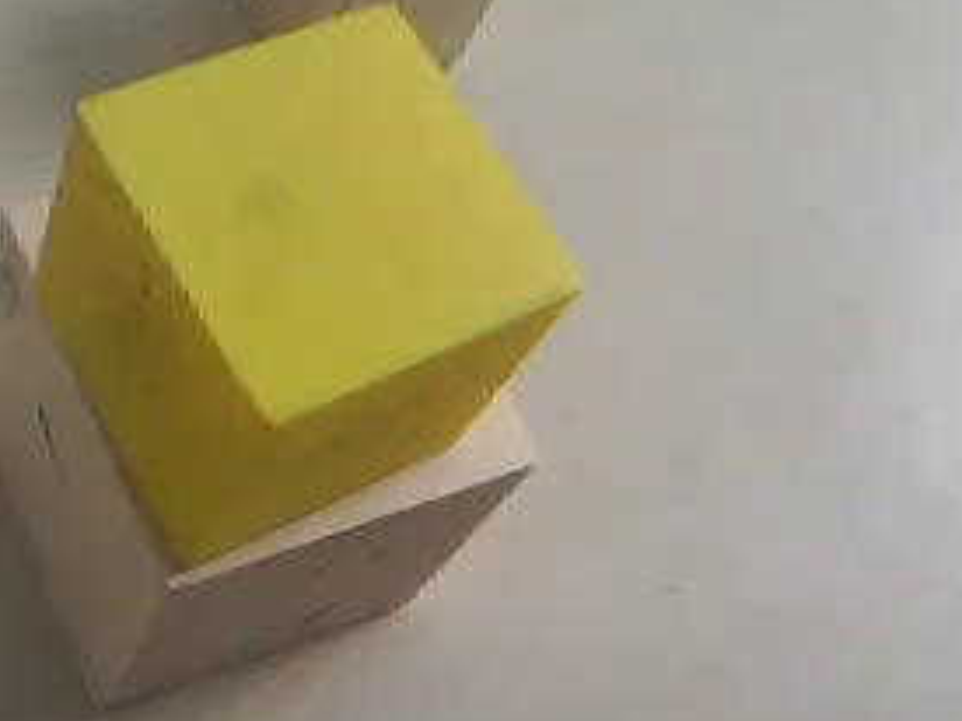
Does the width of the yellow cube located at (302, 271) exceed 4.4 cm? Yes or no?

yes

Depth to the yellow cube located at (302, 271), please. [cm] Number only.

25.9

